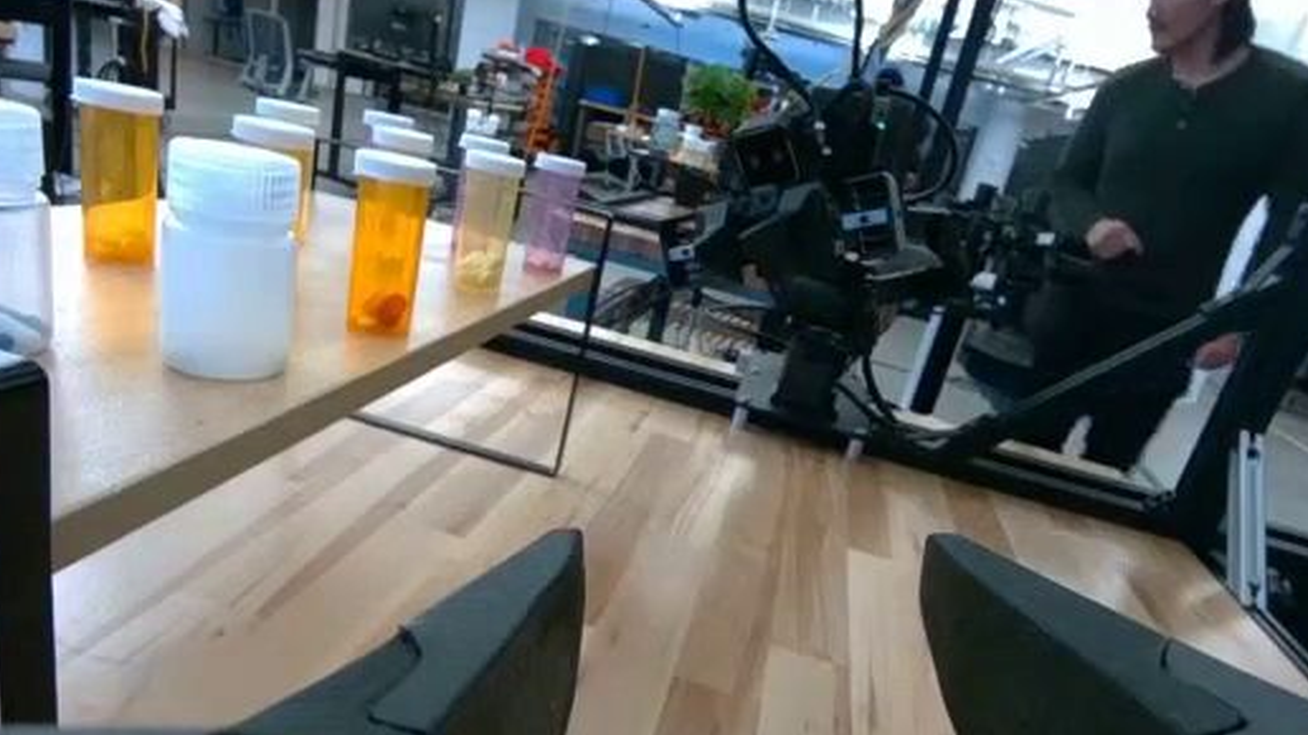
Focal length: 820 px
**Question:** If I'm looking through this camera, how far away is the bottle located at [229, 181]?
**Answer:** 20.8 centimetres

